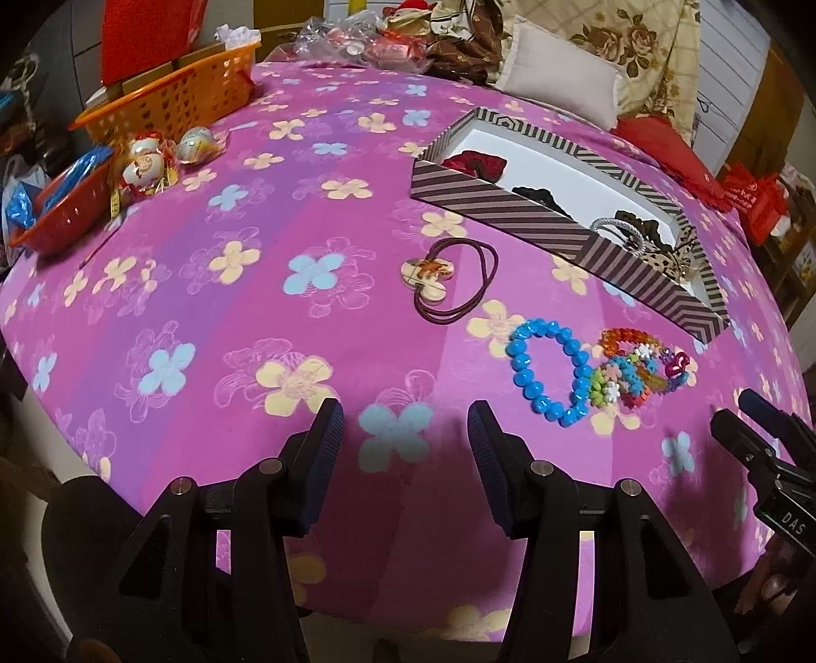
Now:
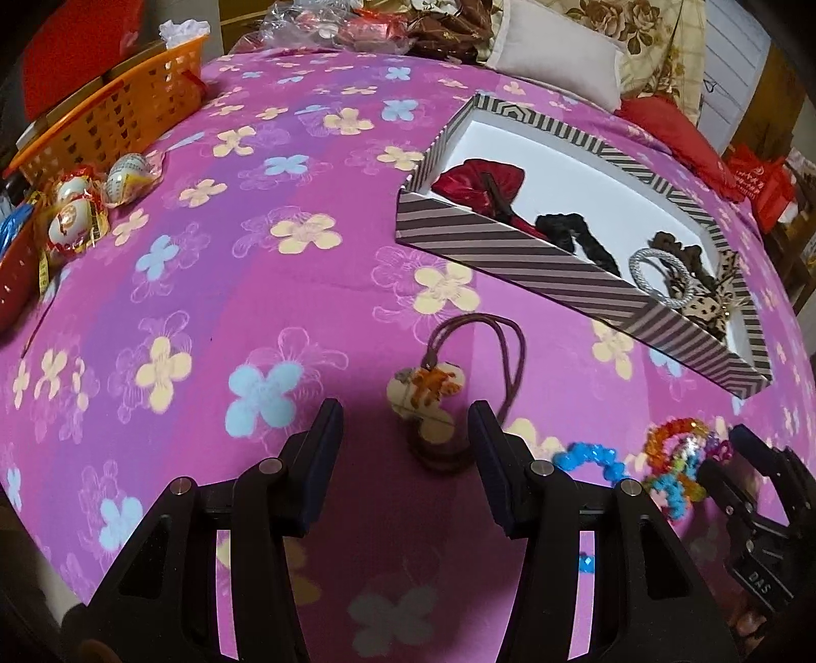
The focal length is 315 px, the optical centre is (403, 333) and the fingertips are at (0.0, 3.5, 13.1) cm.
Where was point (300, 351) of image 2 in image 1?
[343, 249]
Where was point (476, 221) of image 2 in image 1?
[465, 178]
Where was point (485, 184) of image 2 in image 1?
[475, 166]
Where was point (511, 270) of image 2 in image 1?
[490, 214]
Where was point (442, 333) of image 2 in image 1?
[440, 246]
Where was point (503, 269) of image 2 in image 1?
[484, 214]
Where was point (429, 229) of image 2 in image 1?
[433, 186]
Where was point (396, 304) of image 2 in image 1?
[408, 229]
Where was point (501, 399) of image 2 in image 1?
[479, 285]
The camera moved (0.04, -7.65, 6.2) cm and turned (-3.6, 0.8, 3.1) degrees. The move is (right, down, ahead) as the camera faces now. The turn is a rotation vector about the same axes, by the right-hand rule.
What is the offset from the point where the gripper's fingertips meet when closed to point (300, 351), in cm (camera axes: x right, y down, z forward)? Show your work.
In image 1: (343, 249)
Lens distortion: small
Without the rotation = (343, 249) rotated by (3.6, -0.8, -3.1) degrees = (332, 231)
Disparity in y = 231 - 351 = -120 px
Pixels from centre = 231 - 333 = -102 px
Depth = (focal length × move down - pixels from centre × move ahead) / disparity = (315 × (-7.65) - (-102) × 6.2) / (-120) = (-2409.75 - (-632.4)) / (-120) = -1777.35 / (-120) = 14.8 cm
Right of the camera ≈ -5.0 cm
Down from the camera ≈ 0.8 cm
From the fingertips = (right, down, depth) - fingertips = (-5.0, 0.8, 14.8) - (0.0, 3.5, 13.1) = (-5.0, -2.7, 1.7) cm
Between the fingers? no
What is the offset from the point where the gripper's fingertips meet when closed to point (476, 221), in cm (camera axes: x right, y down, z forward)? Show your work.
In image 1: (465, 178)
Lens distortion: too large to triangulate
Estimated depth ≈ 14.4 cm
Right of the camera ≈ 3.5 cm
Down from the camera ≈ -5.5 cm
From the fingertips = (right, down, depth) - fingertips = (3.5, -5.5, 14.4) - (0.0, 3.5, 13.1) = (3.5, -9.0, 1.3) cm
Between the fingers? no
